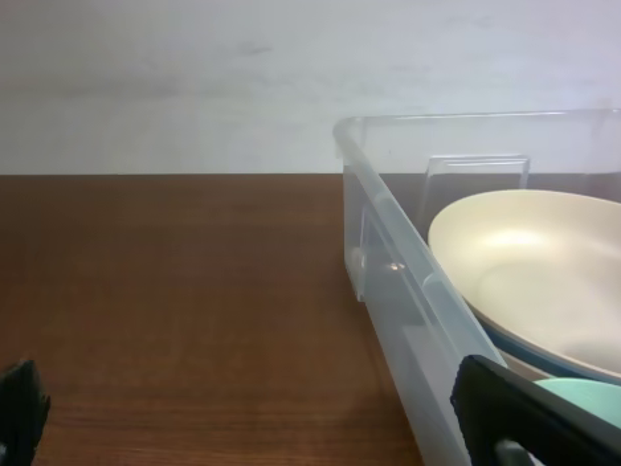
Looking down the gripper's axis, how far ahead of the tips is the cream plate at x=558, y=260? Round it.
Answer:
Estimated 24 centimeters.
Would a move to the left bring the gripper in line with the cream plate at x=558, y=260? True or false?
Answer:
false
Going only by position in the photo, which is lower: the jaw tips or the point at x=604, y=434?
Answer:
The point at x=604, y=434 is lower in the photo.
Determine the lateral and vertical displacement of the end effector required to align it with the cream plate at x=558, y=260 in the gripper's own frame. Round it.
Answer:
Shift 25 centimeters to the right and 11 centimeters down.
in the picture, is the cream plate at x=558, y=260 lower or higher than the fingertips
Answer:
The cream plate at x=558, y=260 is higher in the picture.
